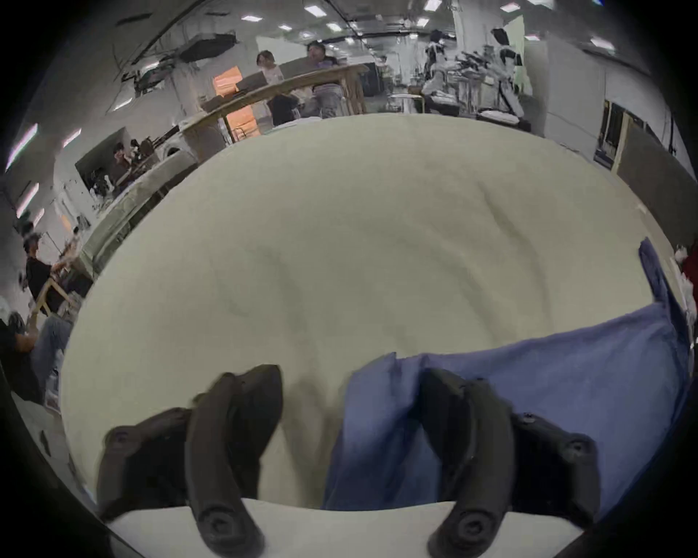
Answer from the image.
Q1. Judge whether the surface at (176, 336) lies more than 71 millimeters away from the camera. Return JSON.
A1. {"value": true}

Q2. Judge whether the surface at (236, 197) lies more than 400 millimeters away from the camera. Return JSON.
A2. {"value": false}

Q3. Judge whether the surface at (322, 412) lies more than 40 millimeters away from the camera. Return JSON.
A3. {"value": true}

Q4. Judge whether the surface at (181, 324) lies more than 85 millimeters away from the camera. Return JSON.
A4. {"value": true}

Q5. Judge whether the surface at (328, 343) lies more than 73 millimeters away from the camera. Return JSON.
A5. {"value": true}

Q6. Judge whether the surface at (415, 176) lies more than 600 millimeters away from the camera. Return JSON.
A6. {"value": false}

